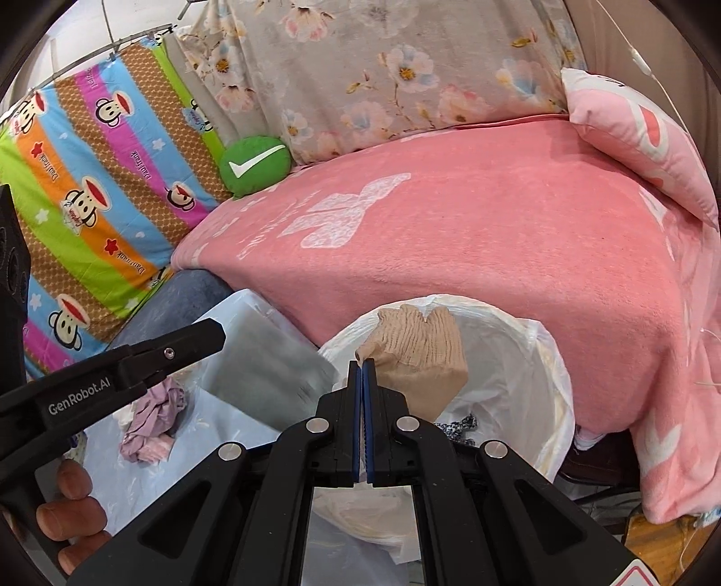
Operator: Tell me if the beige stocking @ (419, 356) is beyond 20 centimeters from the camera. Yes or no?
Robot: No
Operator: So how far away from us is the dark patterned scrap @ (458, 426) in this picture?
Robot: I'd estimate 40 centimeters.
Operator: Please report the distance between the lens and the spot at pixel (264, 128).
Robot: Depth: 109 centimeters.
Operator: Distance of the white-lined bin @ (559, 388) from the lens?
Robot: The camera is 17 centimeters from the white-lined bin @ (559, 388).
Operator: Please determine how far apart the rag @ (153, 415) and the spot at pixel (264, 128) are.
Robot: Estimated: 130 centimeters.
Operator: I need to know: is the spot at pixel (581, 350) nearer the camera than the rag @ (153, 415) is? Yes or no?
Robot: Yes
